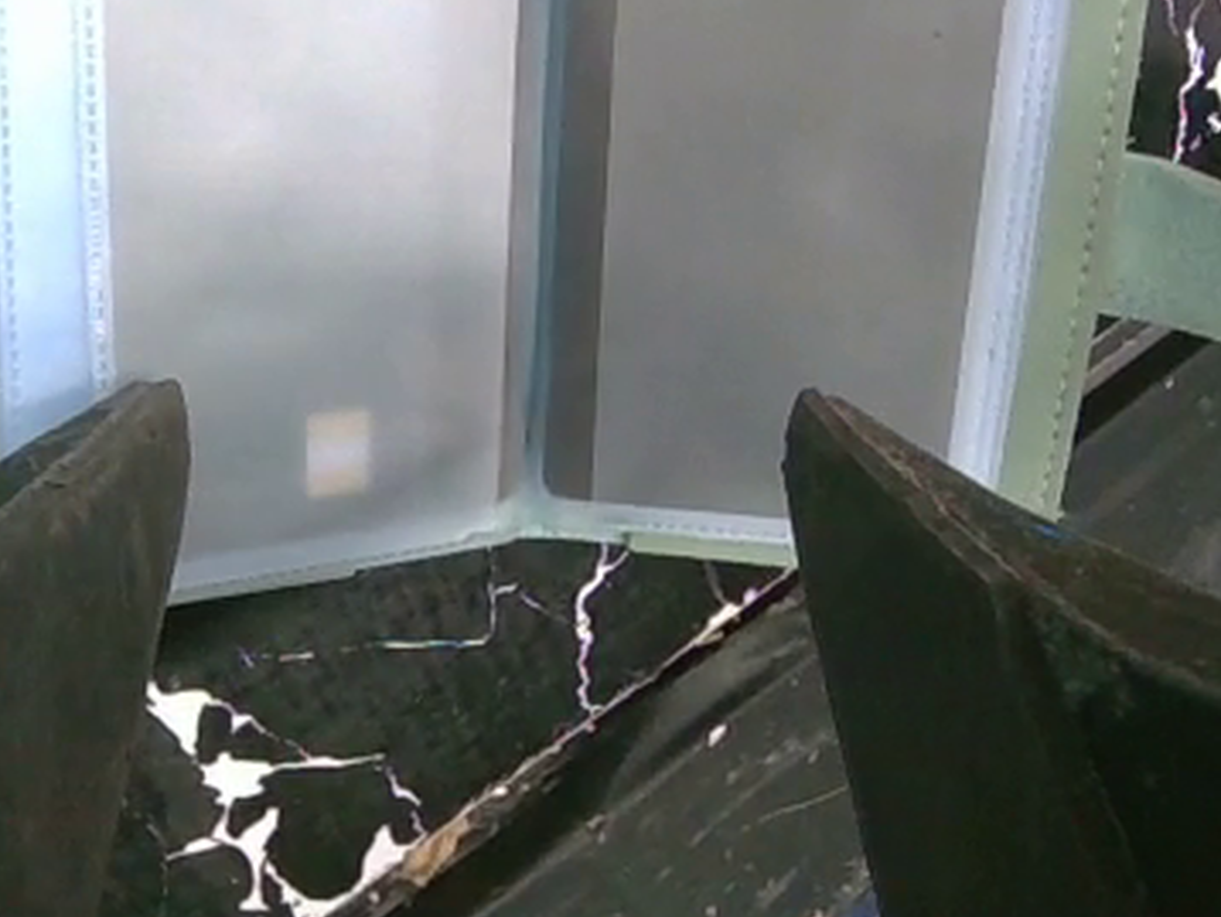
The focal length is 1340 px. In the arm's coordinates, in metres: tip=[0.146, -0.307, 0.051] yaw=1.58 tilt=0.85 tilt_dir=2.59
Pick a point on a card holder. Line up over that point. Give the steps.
Card holder: at (499, 131)
Going straight down, the gripper lands at: (388, 378)
Error right in the image ≈ 0.014 m
Error up in the image ≈ 0.031 m
Image right, in the arm's axes = (cos(yaw), sin(yaw)) = (cos(1.58), sin(1.58)) = (-0.009, 1.000)
Image up, in the arm's axes = (-sin(yaw), cos(yaw)) = (-1.000, -0.009)
Move = error right * image right + error up * image up = 0.014 * (-0.009, 1.000) + 0.031 * (-1.000, -0.009) = (-0.031, 0.014) m
New position = tip + move = (0.146, -0.307) + (-0.031, 0.014) = (0.115, -0.293) m
Length of the move = sqrt((-0.031)^2 + 0.014^2) = 0.034 m
Lined up already (within 0.02 m)? 0.034 >= 0.02, so no
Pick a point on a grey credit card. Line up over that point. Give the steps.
Grey credit card: at (779, 28)
Going straight down, the gripper lands at: (388, 378)
Error right in the image ≈ 0.042 m
Error up in the image ≈ 0.044 m
Image right, in the arm's axes = (cos(yaw), sin(yaw)) = (cos(1.58), sin(1.58)) = (-0.009, 1.000)
Image up, in the arm's axes = (-sin(yaw), cos(yaw)) = (-1.000, -0.009)
Move = error right * image right + error up * image up = 0.042 * (-0.009, 1.000) + 0.044 * (-1.000, -0.009) = (-0.044, 0.042) m
New position = tip + move = (0.146, -0.307) + (-0.044, 0.042) = (0.102, -0.265) m
Length of the move = sqrt((-0.044)^2 + 0.042^2) = 0.061 m
Lined up already (within 0.02 m)? 0.061 >= 0.02, so no
